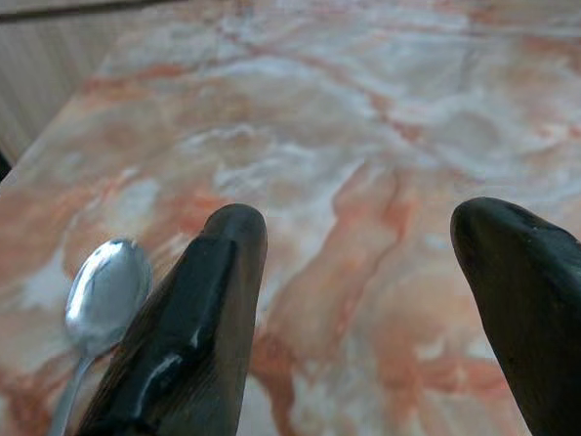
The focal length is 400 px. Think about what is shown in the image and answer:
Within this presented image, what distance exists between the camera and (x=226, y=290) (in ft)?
0.209

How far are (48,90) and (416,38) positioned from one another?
82.7cm

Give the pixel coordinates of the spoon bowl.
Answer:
(105, 293)

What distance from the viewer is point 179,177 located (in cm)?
27.9

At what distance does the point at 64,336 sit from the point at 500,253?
0.189 metres

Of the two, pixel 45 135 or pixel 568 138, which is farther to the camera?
pixel 45 135

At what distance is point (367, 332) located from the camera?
6.83 inches

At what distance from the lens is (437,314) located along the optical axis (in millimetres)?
178

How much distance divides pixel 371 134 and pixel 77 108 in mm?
290

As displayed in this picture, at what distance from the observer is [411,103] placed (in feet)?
1.101

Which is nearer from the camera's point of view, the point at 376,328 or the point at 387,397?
the point at 387,397

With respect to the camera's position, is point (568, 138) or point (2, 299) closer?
point (2, 299)

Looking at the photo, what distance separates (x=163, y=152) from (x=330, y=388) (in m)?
0.225

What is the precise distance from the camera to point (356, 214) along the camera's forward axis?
0.766ft

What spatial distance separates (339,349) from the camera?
0.554ft

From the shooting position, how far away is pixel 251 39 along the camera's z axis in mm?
509

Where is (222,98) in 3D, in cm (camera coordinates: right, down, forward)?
(-6.6, -11.6, 37.6)

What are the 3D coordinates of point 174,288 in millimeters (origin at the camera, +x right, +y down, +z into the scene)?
(-19, 11, 63)
